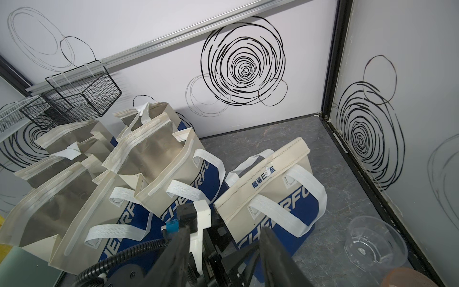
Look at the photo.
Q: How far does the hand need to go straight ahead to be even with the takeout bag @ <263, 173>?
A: 15.9 cm
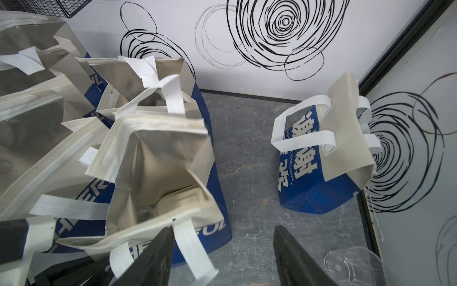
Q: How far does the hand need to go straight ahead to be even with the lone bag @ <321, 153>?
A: 19.6 cm
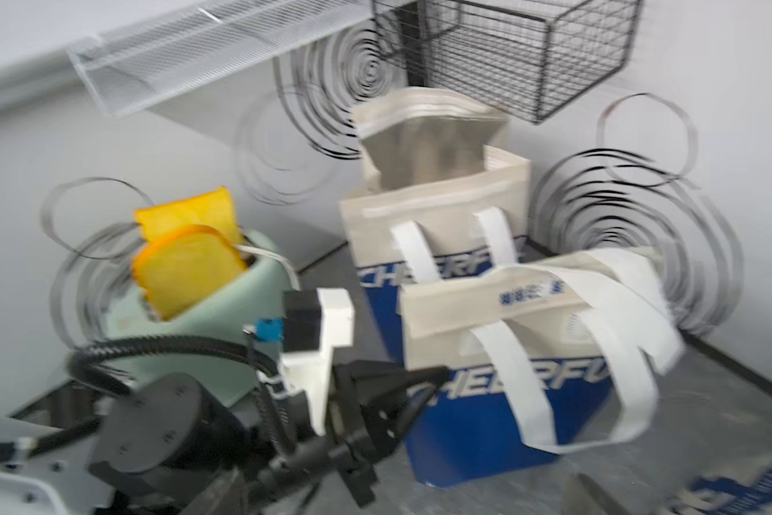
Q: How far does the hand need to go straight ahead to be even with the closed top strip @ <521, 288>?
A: 17.8 cm
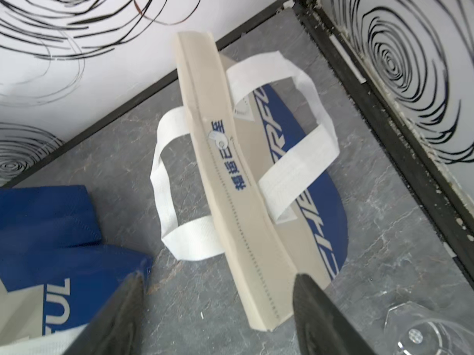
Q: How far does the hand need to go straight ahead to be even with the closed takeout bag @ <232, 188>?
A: 7.2 cm
